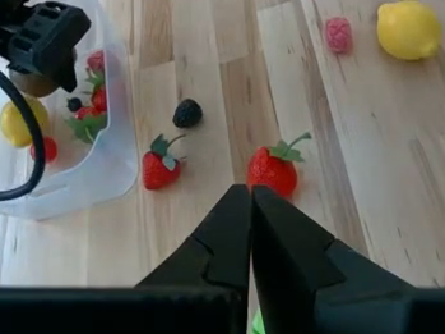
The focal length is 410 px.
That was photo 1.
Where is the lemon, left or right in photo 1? Right.
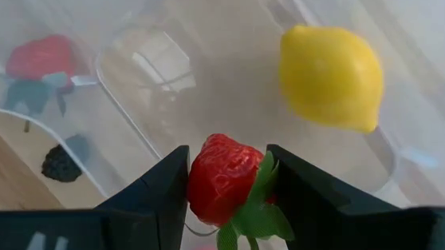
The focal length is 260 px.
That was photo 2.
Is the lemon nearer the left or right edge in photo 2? Right.
